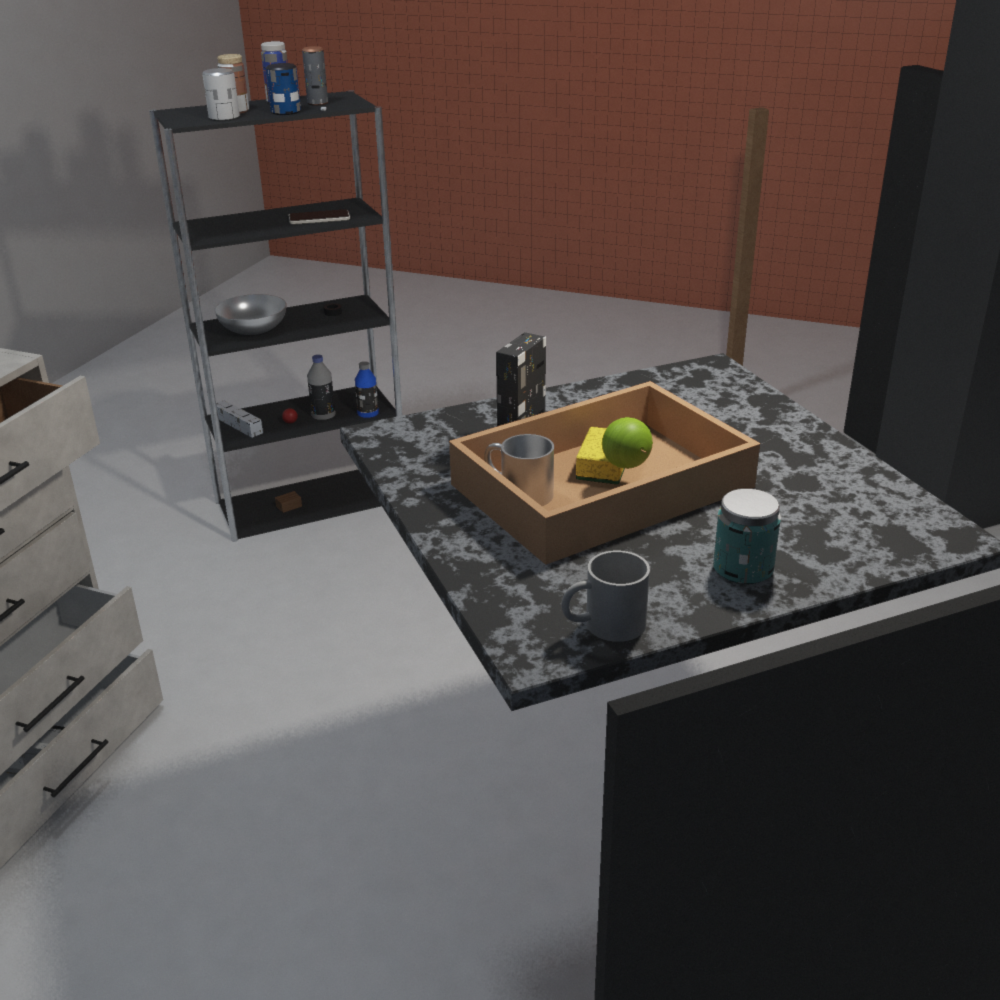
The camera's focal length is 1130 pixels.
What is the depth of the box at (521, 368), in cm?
174.9
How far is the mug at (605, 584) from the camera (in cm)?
140.3
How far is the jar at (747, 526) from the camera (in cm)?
147.5
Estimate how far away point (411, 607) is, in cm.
296.0
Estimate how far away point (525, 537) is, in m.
1.56
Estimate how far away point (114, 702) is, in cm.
246.1
